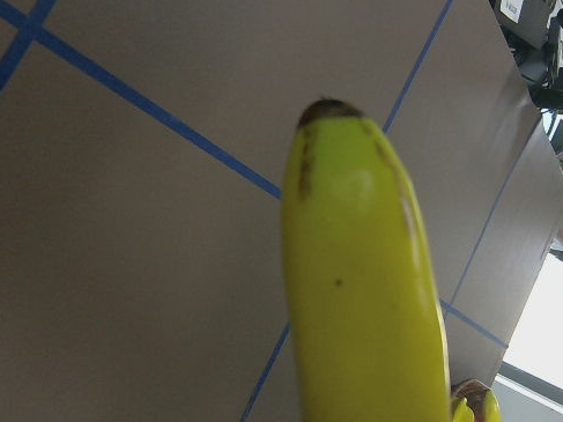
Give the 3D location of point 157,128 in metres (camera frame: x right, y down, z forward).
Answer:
(-0.100, -0.066, 0.437)

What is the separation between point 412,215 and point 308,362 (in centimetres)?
3.8

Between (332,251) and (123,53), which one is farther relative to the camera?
(123,53)

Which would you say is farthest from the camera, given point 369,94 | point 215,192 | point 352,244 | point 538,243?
point 538,243

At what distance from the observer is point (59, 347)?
43.3cm

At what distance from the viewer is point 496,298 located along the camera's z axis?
1.080 meters

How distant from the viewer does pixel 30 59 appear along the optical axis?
0.357 m

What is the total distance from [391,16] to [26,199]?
0.428 meters

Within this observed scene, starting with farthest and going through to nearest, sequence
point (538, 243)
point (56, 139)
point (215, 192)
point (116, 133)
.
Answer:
point (538, 243)
point (215, 192)
point (116, 133)
point (56, 139)

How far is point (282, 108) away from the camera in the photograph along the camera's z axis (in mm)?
524

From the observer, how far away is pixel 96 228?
0.426 m

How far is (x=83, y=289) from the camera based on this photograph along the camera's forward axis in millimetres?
433

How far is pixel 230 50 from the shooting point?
1.519 feet

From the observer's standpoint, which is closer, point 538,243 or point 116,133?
point 116,133

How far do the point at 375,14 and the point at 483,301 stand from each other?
672mm

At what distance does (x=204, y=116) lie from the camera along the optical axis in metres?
0.464

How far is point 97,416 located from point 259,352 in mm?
187

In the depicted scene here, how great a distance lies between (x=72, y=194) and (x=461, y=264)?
701 millimetres

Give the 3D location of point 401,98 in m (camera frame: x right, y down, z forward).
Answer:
(0.150, -0.140, 0.658)

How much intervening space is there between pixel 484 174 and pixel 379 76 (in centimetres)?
36.6

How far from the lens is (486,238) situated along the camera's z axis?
96.3 cm

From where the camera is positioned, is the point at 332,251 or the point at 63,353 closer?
the point at 332,251

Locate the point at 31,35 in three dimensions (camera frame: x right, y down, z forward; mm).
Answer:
(-162, -114, 353)
